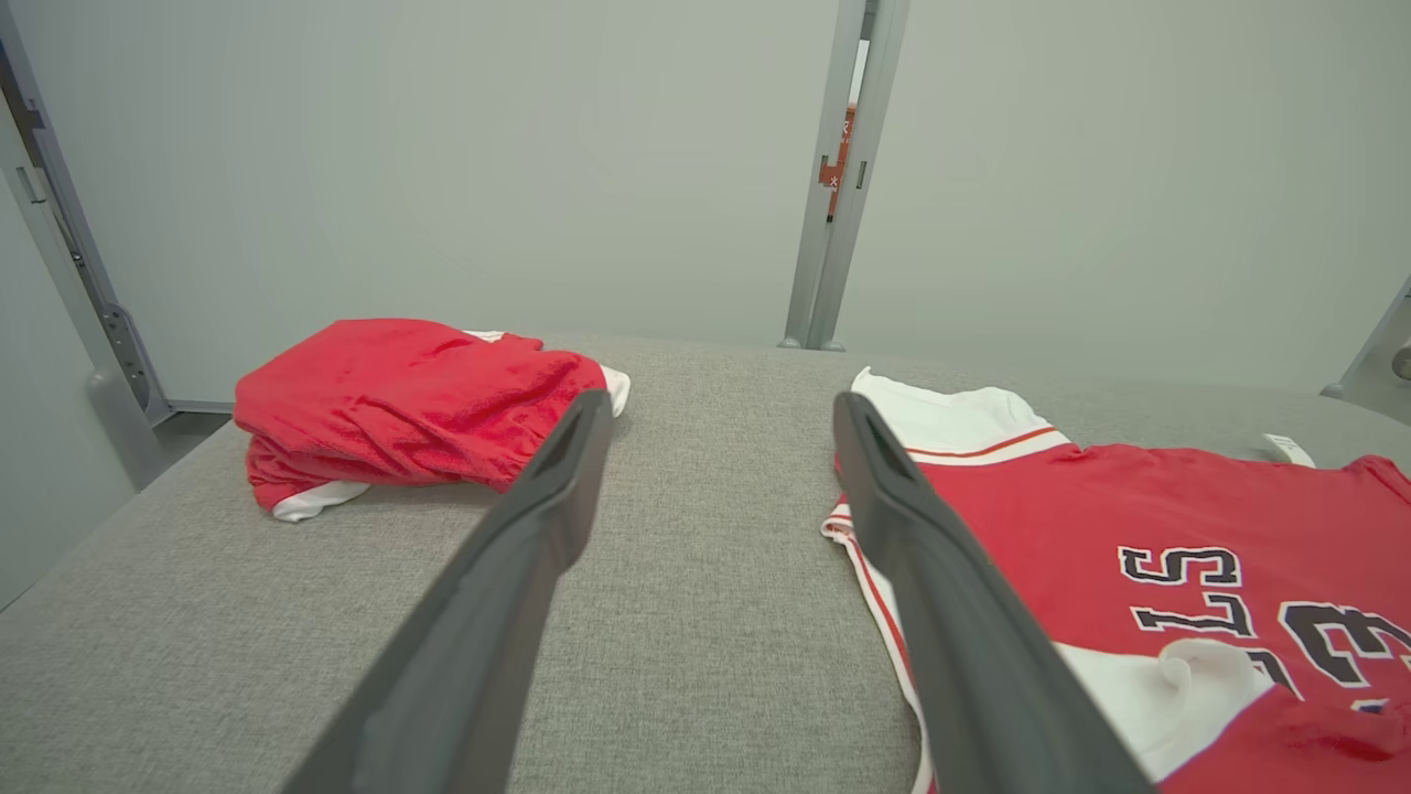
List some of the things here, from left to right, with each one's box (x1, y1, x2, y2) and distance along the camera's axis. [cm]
- folded red cloth: [234, 319, 626, 521], 27.4 cm
- red sports jersey: [823, 369, 1411, 792], 24.6 cm

